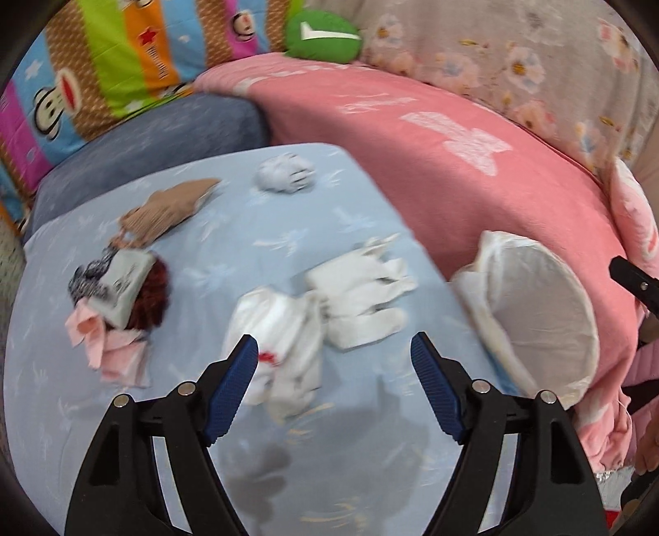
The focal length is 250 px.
Query: Which is nearer in depth, the spot at pixel (347, 131) or the spot at pixel (155, 195)?
Result: The spot at pixel (155, 195)
Query: In this picture, how far from the camera is the spot at pixel (356, 179)? A rough figure will do.
Result: 35 centimetres
Query: Guess how far the spot at pixel (358, 177) is from the lens. A rough figure will do.
Result: 35 centimetres
Query: Need the camera-distance difference: the spot at pixel (438, 343) minus the spot at pixel (350, 429). A rough figure will do.
Result: 5 centimetres
